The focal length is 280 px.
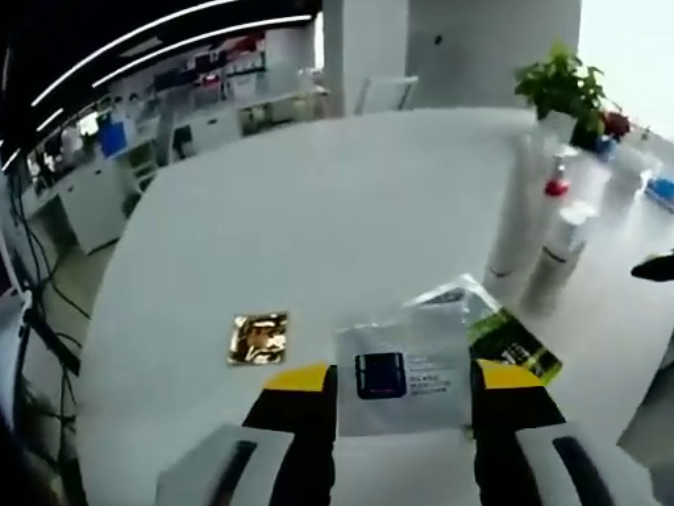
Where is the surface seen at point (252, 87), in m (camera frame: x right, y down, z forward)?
(-0.971, -1.672, 2.444)

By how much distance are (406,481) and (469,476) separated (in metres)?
0.050

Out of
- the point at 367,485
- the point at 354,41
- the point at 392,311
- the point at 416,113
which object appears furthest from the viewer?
the point at 354,41

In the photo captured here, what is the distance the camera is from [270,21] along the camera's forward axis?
353.6 cm

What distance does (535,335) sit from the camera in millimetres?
228

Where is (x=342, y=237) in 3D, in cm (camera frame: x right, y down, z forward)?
(0.9, -2.2, 40.4)

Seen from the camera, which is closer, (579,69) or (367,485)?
(367,485)

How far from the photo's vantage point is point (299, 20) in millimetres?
3706

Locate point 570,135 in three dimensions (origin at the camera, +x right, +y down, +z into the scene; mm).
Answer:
(824, -439, 676)

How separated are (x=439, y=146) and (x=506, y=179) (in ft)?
0.776

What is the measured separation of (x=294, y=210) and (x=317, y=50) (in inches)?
196.36

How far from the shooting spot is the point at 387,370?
118 mm

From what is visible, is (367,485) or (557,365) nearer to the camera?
(367,485)

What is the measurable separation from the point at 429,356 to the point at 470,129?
942mm

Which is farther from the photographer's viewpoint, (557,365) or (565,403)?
(557,365)

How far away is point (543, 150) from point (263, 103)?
237.8 cm

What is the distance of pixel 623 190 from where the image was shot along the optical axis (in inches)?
16.70

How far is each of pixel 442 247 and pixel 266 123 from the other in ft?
14.786

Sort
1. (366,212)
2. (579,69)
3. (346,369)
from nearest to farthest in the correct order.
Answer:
(346,369)
(366,212)
(579,69)

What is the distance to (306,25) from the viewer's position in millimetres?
3843

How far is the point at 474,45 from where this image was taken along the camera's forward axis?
6.536ft

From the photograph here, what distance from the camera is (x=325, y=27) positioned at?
2189 millimetres

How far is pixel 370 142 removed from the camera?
744mm
